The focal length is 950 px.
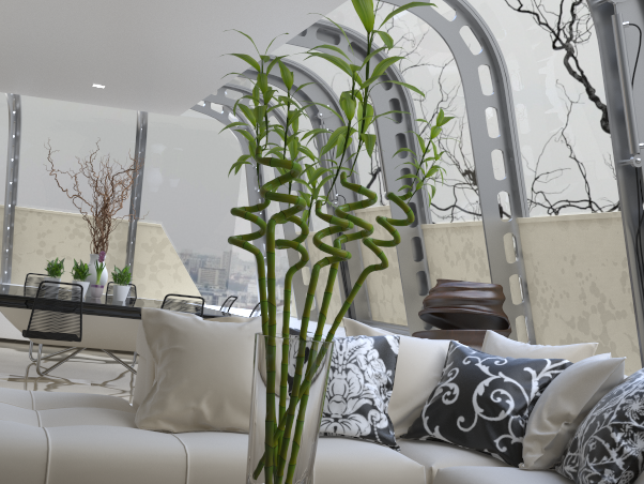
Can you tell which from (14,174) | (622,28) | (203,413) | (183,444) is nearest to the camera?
(183,444)

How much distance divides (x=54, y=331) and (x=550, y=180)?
471cm

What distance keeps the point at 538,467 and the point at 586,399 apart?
1.01 feet

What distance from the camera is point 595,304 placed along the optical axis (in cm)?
591

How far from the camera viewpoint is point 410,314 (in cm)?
806

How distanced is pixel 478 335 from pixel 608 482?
2.51 m

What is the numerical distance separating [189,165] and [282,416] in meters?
10.3

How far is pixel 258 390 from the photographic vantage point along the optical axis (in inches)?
91.9

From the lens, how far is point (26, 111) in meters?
12.1

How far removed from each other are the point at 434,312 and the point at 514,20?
204 cm

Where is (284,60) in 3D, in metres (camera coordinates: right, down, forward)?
(-0.36, -1.74, 9.18)

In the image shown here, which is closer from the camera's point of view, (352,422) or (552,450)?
(552,450)

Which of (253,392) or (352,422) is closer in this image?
(253,392)

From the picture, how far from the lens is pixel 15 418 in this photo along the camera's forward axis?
11.7 ft

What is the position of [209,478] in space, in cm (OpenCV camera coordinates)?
(-39, 81, 326)

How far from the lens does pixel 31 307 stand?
8045 millimetres

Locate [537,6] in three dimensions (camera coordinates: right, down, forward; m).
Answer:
(1.35, -1.47, 5.93)

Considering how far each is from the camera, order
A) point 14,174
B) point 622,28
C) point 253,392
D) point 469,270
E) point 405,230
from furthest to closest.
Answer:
1. point 14,174
2. point 405,230
3. point 469,270
4. point 622,28
5. point 253,392

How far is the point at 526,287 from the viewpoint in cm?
668

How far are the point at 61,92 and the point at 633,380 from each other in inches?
331

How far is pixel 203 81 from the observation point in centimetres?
898

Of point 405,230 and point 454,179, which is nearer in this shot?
point 454,179

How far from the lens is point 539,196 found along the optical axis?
6417 mm
